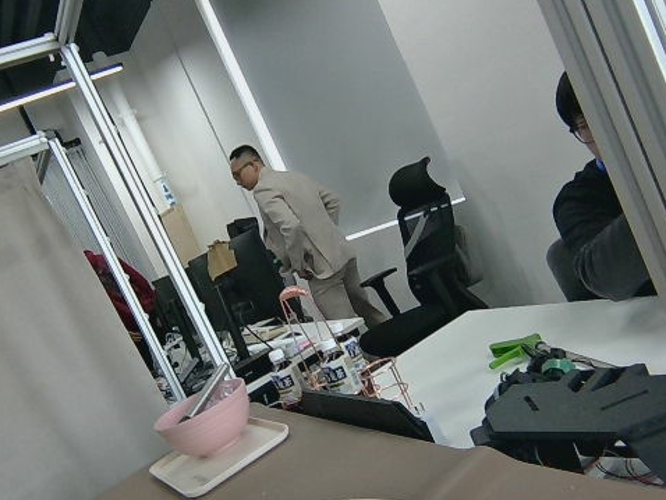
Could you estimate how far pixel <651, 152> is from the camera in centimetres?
Approximately 42.2 centimetres.
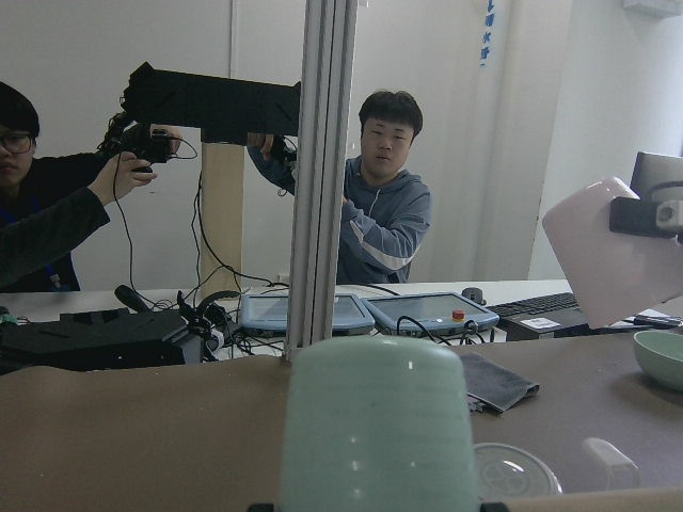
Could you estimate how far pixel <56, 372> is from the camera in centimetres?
Approximately 61.8 centimetres.
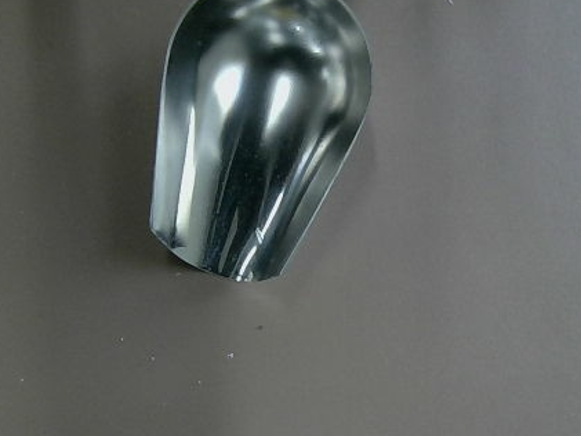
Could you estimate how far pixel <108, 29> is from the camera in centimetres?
Approximately 35.0 centimetres.
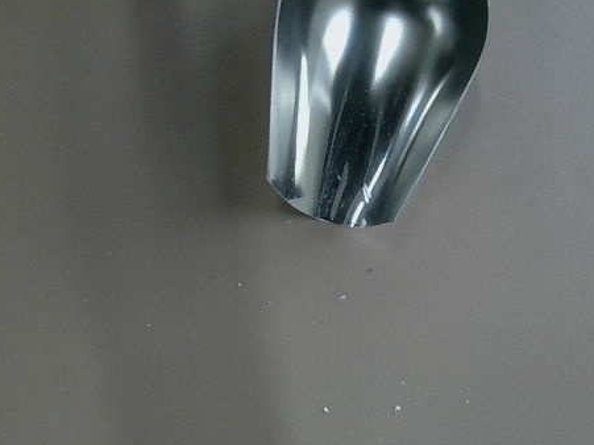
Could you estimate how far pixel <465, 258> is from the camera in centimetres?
Approximately 32.2 centimetres.
